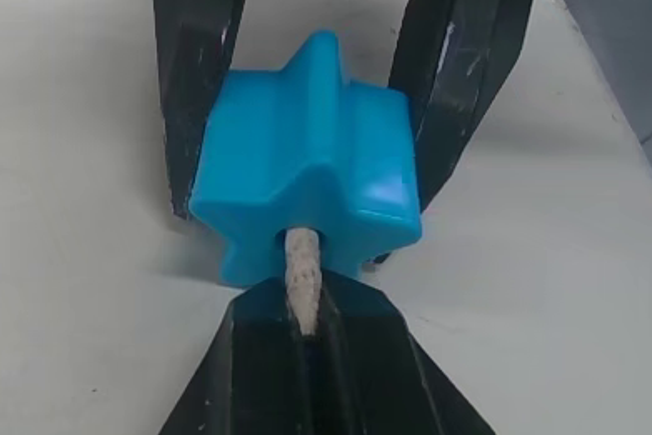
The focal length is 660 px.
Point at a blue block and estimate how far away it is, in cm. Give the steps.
Position in the image: (305, 145)
Edges: (199, 168), (412, 146)
Apparent span = √((412 − 199)² + (168 − 146)²) = 214 px
Physical span ≈ 3.1 cm
Depth = focal length × physical span / apparent span = 660 × 3.1 / 214 = 9.6 cm
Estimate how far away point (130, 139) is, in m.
0.125
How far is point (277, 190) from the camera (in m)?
0.088
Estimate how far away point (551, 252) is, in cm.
12.1
